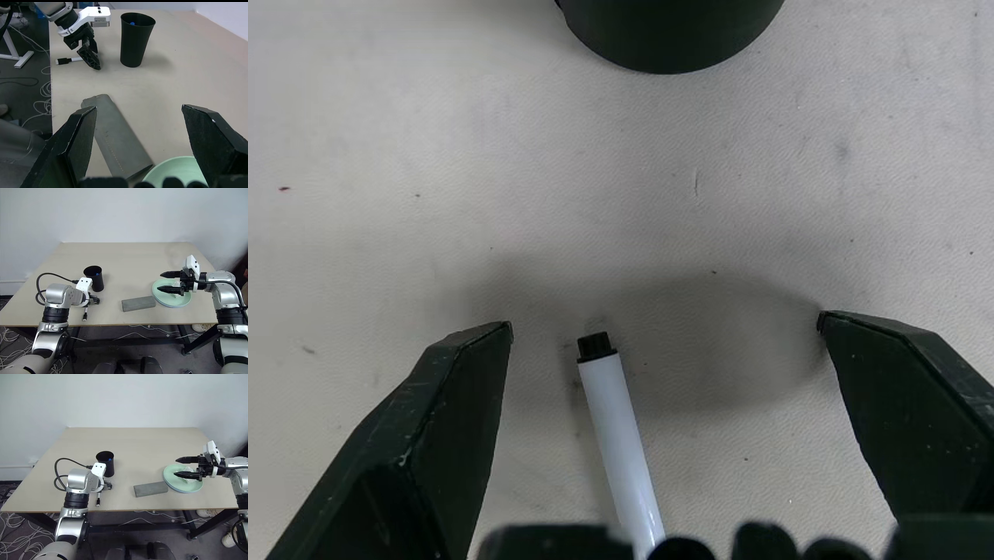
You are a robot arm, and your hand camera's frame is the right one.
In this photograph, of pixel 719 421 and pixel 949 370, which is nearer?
pixel 949 370

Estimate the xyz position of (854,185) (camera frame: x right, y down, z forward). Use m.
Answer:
(0.055, -0.023, 0.109)

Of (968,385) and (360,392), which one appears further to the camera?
(360,392)

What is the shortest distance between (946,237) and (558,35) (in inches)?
4.15

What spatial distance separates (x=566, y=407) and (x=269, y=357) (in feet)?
0.257

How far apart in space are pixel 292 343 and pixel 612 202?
89mm

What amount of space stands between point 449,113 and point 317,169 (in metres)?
0.038

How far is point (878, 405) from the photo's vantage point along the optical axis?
82 millimetres

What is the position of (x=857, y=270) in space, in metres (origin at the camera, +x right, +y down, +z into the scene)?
(0.055, -0.003, 0.107)

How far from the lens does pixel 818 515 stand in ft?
0.340

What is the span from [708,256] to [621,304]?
23mm

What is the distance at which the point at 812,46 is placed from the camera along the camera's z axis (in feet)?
0.366

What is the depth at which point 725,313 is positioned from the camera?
107 mm

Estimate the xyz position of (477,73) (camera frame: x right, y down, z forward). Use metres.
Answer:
(-0.037, -0.053, 0.115)

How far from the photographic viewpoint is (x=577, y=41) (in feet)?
0.372

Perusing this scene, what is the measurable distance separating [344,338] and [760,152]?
11.3 cm

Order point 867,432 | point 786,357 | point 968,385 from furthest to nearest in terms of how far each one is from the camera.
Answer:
point 786,357 → point 867,432 → point 968,385

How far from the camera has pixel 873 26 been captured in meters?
0.111

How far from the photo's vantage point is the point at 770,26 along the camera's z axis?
0.368 ft

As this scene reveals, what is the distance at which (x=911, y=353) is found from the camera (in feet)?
0.240

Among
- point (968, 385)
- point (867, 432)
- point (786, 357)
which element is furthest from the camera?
point (786, 357)

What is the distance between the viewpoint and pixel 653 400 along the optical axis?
108 mm

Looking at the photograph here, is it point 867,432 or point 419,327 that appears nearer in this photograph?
point 867,432
